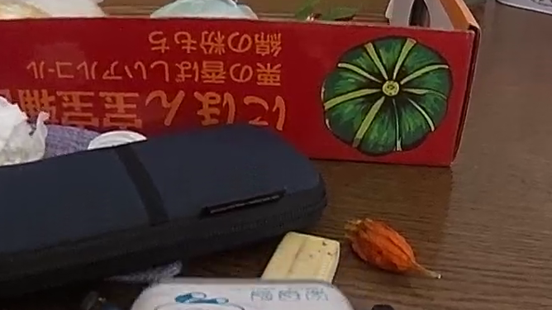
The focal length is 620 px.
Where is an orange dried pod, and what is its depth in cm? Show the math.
Position in the image: (373, 240)
Edge pixels: (349, 222), (417, 273)
Size in the image = √((417 - 349)² + (273 - 222)²) = 85 px
Real size ≈ 3.3 cm
Depth = focal length × real size / size in the image = 620 × 3.3 / 85 = 24.1 cm
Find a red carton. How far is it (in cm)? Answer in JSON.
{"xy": [382, 83], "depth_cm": 26.8}
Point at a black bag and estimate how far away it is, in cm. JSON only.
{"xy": [97, 214], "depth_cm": 20.5}
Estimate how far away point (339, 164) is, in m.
0.29
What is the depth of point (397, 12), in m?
0.45
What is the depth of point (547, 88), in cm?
37.6
